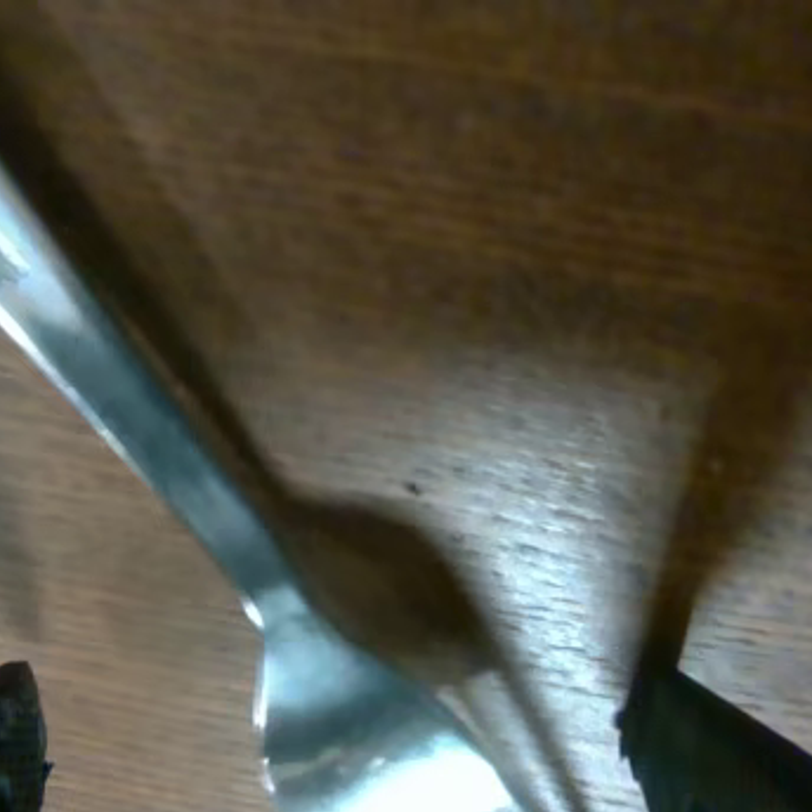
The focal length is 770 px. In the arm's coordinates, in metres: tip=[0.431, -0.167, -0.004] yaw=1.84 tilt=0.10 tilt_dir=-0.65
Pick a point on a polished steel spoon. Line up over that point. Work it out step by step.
Polished steel spoon: pixel (383, 780)
Going straight down, the gripper lands at: (333, 689)
Error right in the image: about 0.006 m
Error up in the image: about -0.014 m
Image right, in the arm's axes = (cos(yaw), sin(yaw)) = (cos(1.84), sin(1.84)) = (-0.266, 0.964)
Image up, in the arm's axes = (-sin(yaw), cos(yaw)) = (-0.964, -0.266)
Move = error right * image right + error up * image up = 0.006 * (-0.266, 0.964) + (-0.014) * (-0.964, -0.266) = (0.012, 0.010) m
Target = tip + move = (0.431, -0.167) + (0.012, 0.010) = (0.443, -0.157) m
Length of the move = sqrt(0.012^2 + 0.010^2) = 0.016 m
Lined up before moving (within 0.02 m)? 0.016 < 0.02, so yes
